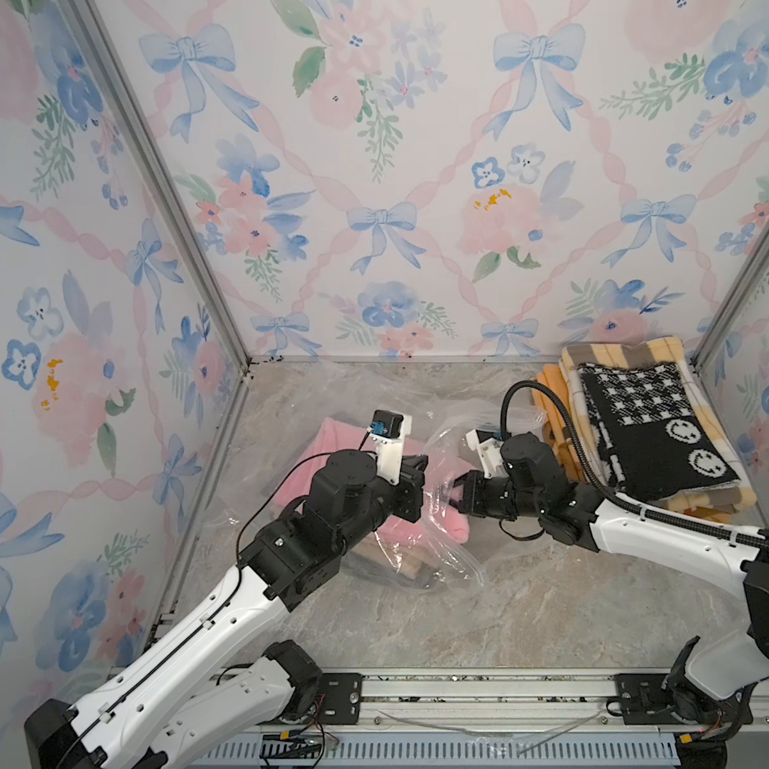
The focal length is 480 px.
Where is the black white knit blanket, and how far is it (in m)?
(609, 389), 1.009 m
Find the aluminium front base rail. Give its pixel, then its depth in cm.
(430, 703), 76.7 cm
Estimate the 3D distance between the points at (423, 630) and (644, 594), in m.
0.406
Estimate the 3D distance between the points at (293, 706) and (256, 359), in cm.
86.5
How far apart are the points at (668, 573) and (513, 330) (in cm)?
64.6
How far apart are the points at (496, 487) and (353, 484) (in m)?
0.275
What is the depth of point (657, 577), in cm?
88.7
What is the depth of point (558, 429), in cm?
105.6
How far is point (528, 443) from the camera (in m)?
0.657
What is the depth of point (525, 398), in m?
1.162
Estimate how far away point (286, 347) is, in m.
1.251
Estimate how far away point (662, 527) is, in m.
0.537
